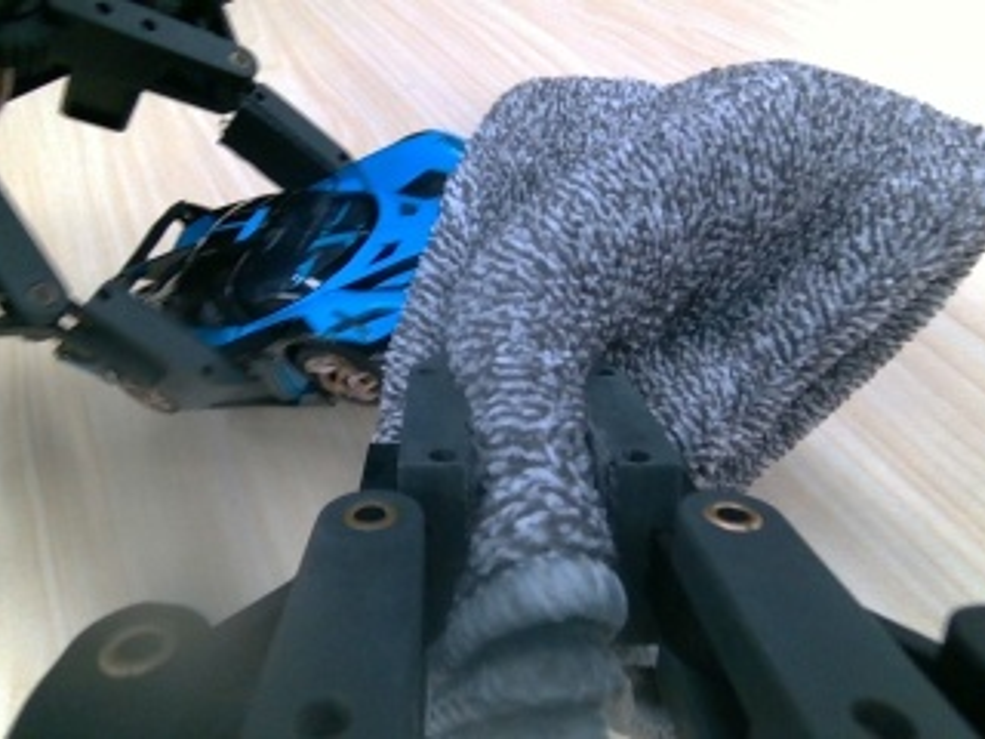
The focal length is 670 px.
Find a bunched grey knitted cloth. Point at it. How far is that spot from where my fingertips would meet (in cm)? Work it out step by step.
Where the fingertips would meet: pixel (504, 407), depth ~ 11.2 cm
Bunched grey knitted cloth: pixel (706, 232), depth ~ 9.8 cm
Forward = object depth - fingertip depth = 9.8 - 11.2 = -1.4 cm
Right of the fingertips ~ 2.9 cm
Down from the fingertips ~ -2.7 cm
Straight-line distance = sqrt(forward**2 + right**2 + down**2) = sqrt((-1.4)**2 + 2.9**2 + (-2.7)**2) = 4.2 cm
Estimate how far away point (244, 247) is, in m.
0.163
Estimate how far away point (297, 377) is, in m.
0.149
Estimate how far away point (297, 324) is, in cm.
14.1
